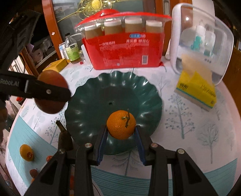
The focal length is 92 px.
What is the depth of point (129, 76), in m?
0.267
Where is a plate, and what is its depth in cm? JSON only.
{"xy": [114, 96], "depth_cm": 24.6}
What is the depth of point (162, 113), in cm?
20.4
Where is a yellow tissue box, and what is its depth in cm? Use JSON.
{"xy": [197, 90], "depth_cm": 17.8}
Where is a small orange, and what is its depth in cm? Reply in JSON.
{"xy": [121, 124], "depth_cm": 10.6}
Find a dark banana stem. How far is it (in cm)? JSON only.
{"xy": [61, 128], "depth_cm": 15.7}
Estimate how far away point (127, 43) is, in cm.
24.7
